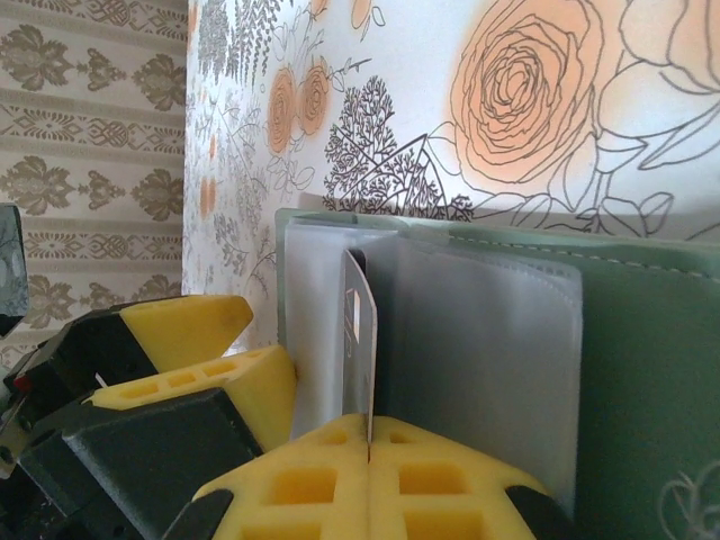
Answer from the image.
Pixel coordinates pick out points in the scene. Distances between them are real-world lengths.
pixel <272, 300> ↔ pixel <456, 62> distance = 14.9cm
pixel <272, 300> camera distance = 21.8cm
distance pixel <314, 208> to pixel <455, 140> = 8.3cm
pixel <455, 140> camera distance = 10.0cm
